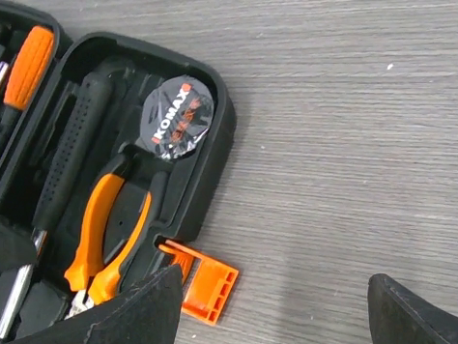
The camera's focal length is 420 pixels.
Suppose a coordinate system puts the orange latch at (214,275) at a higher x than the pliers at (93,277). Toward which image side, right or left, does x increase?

right

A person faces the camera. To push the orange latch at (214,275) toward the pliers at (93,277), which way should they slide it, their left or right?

right

